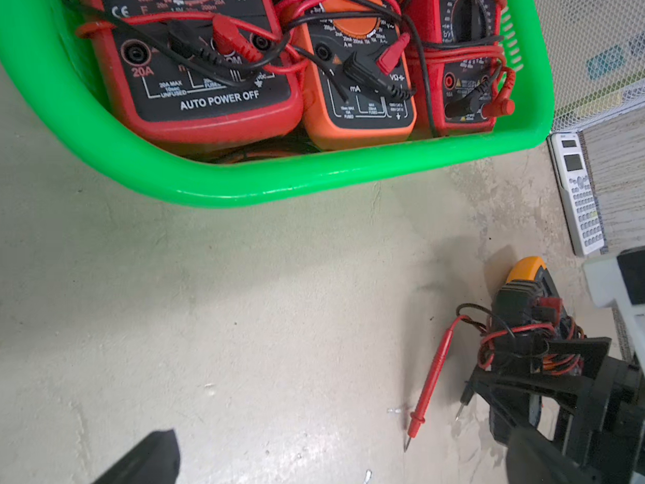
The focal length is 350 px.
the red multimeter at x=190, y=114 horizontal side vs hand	Left
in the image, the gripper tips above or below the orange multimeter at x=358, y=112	Below
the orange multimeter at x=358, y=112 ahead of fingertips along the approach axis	14.8 cm
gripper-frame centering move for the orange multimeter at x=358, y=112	Right 0.8 cm; up 6.5 cm
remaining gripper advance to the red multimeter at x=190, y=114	10.0 cm
